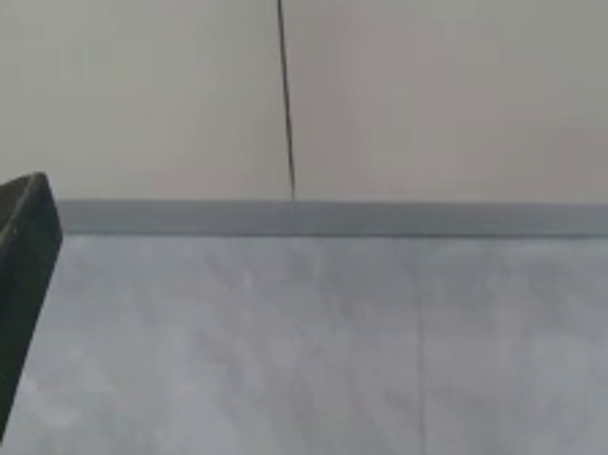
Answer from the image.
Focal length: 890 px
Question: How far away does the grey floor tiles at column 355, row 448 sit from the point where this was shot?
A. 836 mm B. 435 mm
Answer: A

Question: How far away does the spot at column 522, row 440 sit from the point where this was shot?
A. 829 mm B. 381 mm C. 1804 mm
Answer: A

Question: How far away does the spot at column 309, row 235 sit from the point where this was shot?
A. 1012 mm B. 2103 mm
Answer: A

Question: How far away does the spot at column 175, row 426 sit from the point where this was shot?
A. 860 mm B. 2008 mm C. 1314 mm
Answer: A

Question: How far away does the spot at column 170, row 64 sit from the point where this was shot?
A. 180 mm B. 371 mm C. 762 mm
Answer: C

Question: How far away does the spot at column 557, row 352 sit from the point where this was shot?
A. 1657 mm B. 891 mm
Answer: B

